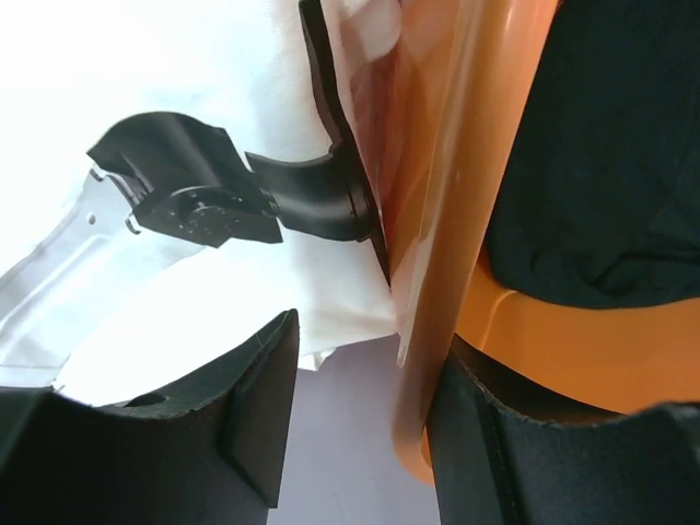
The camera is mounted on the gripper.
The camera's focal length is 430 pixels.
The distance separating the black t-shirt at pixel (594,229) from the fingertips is 16.1 cm.
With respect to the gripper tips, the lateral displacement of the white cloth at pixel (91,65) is 7.1 cm to the left.
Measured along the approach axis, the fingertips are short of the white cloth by 3.4 cm.
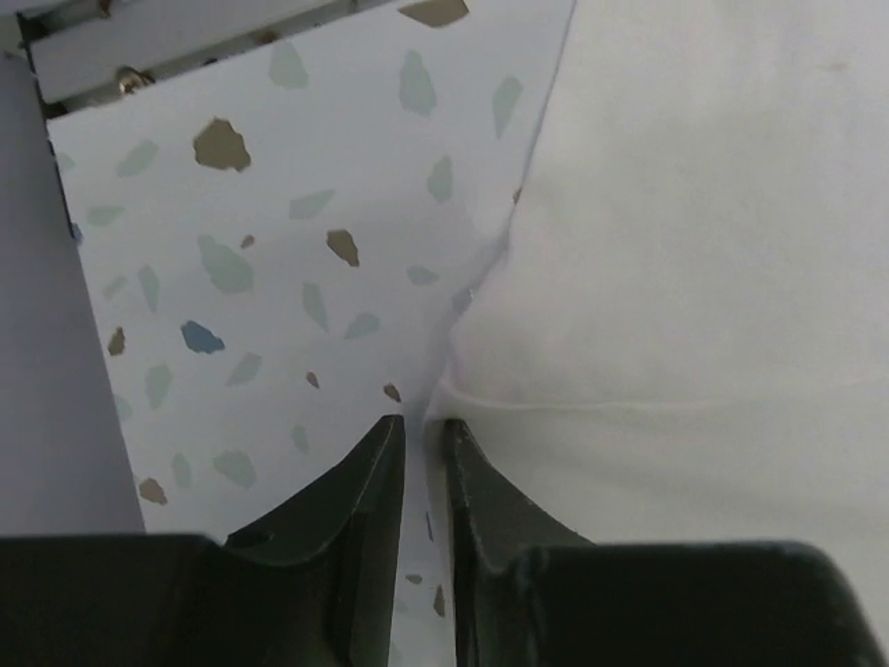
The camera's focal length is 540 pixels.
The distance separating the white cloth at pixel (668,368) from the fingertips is 6.6 cm.
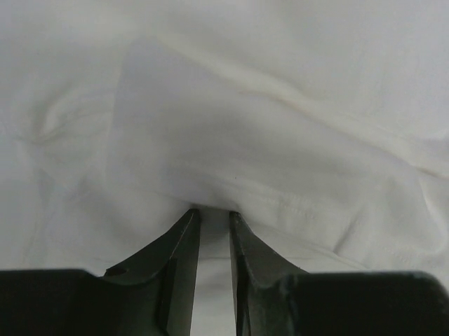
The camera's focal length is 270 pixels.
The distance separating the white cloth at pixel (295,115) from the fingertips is 6.7 cm.
